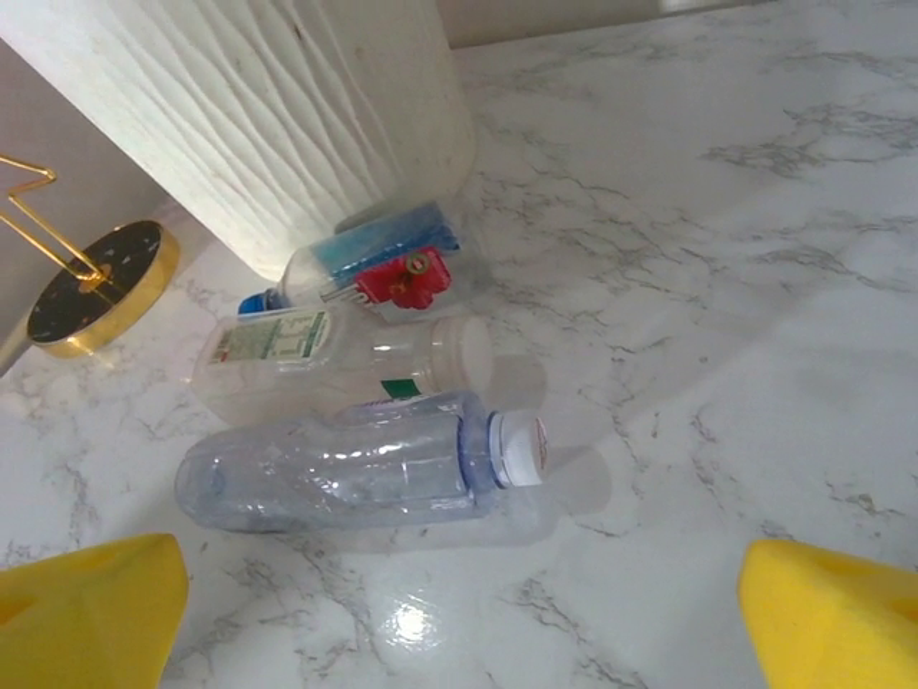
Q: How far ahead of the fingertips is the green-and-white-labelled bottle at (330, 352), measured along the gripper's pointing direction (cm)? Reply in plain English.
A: The gripper's remaining advance to be level with the green-and-white-labelled bottle at (330, 352) is 18.5 cm.
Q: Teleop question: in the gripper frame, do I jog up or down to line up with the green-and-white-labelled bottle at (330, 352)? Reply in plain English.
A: For pointing at the green-and-white-labelled bottle at (330, 352), the required vertical shift in the gripper's frame is down.
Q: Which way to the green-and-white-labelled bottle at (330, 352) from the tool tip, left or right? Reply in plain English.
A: Measured against the claw, the green-and-white-labelled bottle at (330, 352) lies left.
